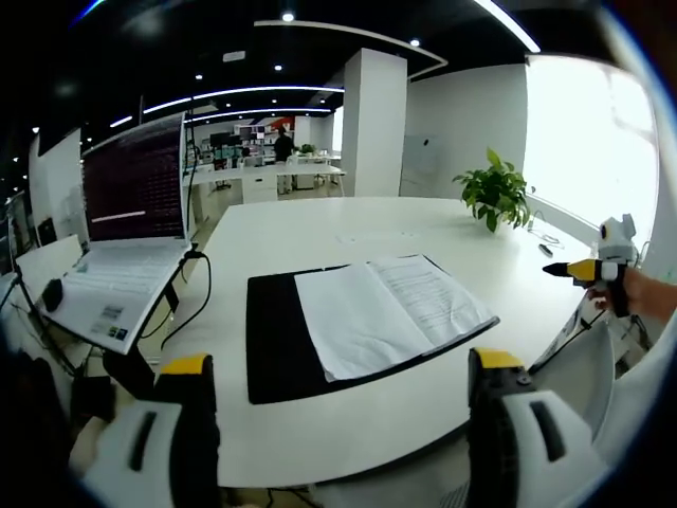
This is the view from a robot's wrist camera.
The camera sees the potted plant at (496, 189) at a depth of 781 mm.
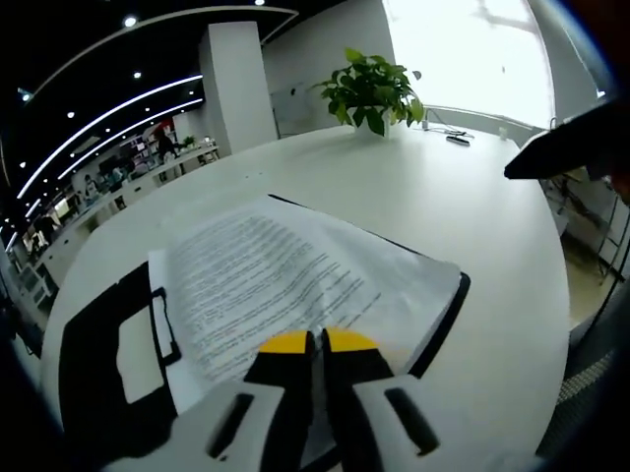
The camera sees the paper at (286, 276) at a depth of 161 mm.
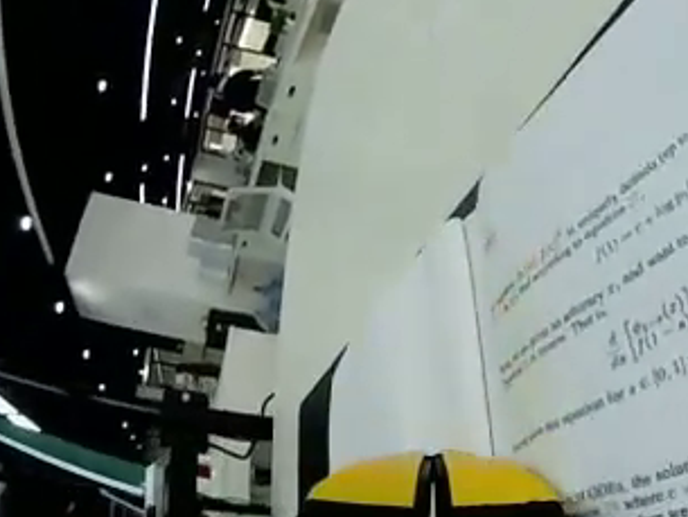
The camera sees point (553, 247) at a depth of 101 mm.
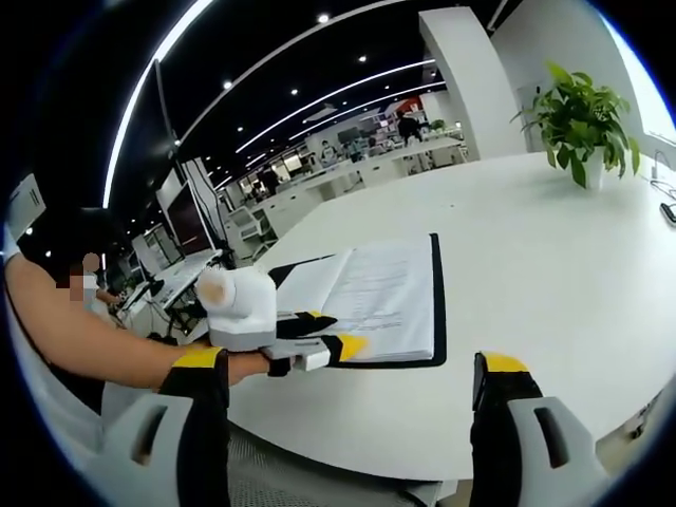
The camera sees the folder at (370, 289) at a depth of 366 mm.
